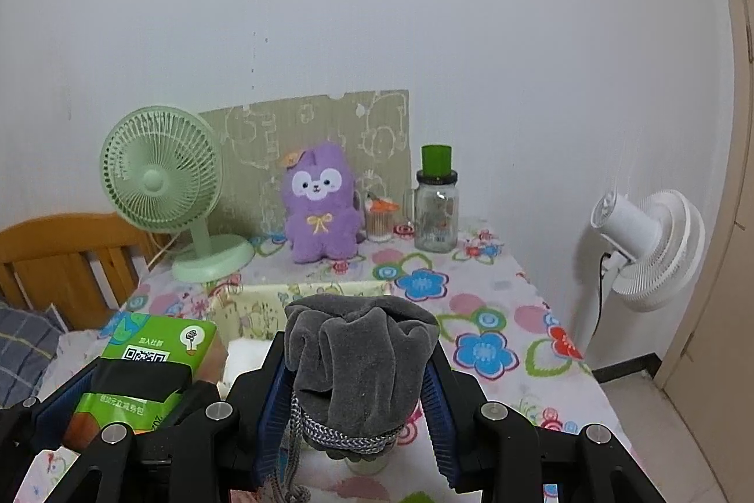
Query: If you cut out the white fan and the purple plush bunny and pasted them in a row reversing their left-to-right order, which would be leftmost, the purple plush bunny or the white fan?
Result: the white fan
Query: Sweeping the white fan farther from the purple plush bunny: fingers go on which side of the white fan, right or left, in the camera view?
Result: left
